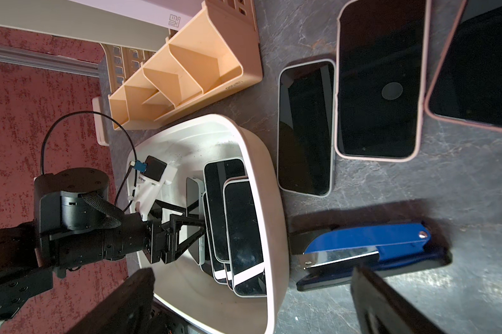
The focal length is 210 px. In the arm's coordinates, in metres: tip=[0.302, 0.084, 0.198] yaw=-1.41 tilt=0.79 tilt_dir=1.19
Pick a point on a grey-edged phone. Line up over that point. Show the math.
Grey-edged phone: at (246, 255)
Going straight down, the gripper lands at: (362, 197)
Gap right in the picture: about -0.138 m
Gap up in the picture: about -0.094 m
Picture right, in the arm's axes = (cos(yaw), sin(yaw)) = (cos(-1.41), sin(-1.41)) = (0.160, -0.987)
Picture up, in the arm's axes = (-sin(yaw), cos(yaw)) = (0.987, 0.160)
Move = gap right * picture right + gap up * picture up = -0.138 * (0.160, -0.987) + (-0.094) * (0.987, 0.160) = (-0.115, 0.121) m
Target = tip + move = (0.302, 0.084) + (-0.115, 0.121) = (0.187, 0.205) m
Length of the move = sqrt((-0.115)^2 + 0.121^2) = 0.167 m
Already lined up (within 0.02 m)? 0.167 >= 0.02, so no
